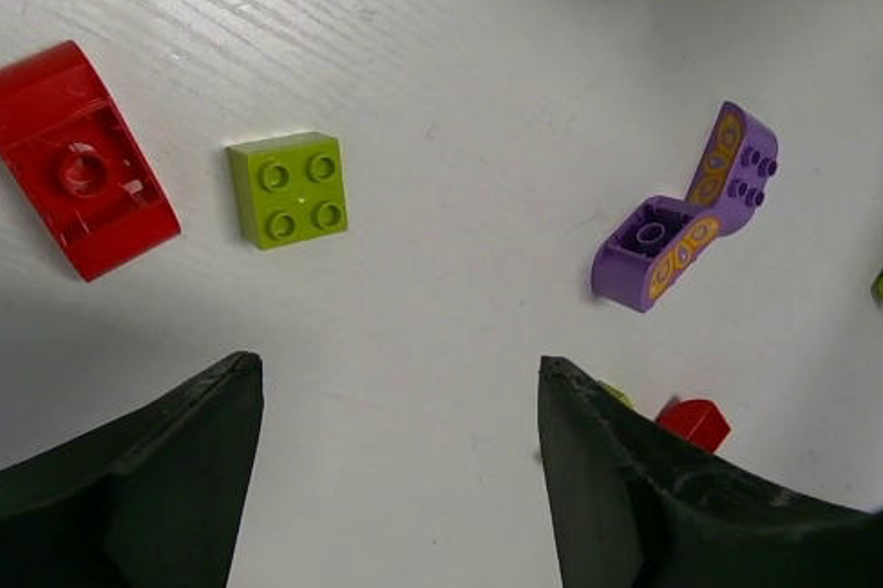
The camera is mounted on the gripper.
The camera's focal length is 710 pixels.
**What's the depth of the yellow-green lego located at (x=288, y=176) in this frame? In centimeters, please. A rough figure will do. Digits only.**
22

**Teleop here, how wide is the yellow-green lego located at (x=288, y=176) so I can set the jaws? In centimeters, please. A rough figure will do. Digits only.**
3

